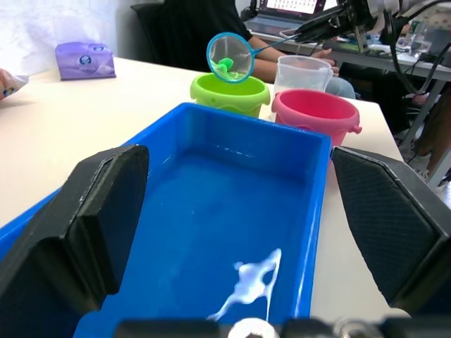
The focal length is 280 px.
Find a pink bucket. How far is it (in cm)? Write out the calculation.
Pixel: (335, 112)
Edges: (276, 96), (360, 131)
Size in pixels = √((360 - 276)² + (131 - 96)²) = 91 px
True size ≈ 11.7 cm
Distance = focal length · true size / size in pixels = 280 · 11.7 / 91 = 36.0 cm
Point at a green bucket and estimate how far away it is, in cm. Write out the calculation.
Pixel: (243, 98)
Edges: (192, 82), (269, 101)
Size in pixels = √((269 - 192)² + (101 - 82)²) = 79 px
True size ≈ 11.0 cm
Distance = focal length · true size / size in pixels = 280 · 11.0 / 79 = 39.0 cm
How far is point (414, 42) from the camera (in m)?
1.133
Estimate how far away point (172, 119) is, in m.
0.332
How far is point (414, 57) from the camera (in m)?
1.068
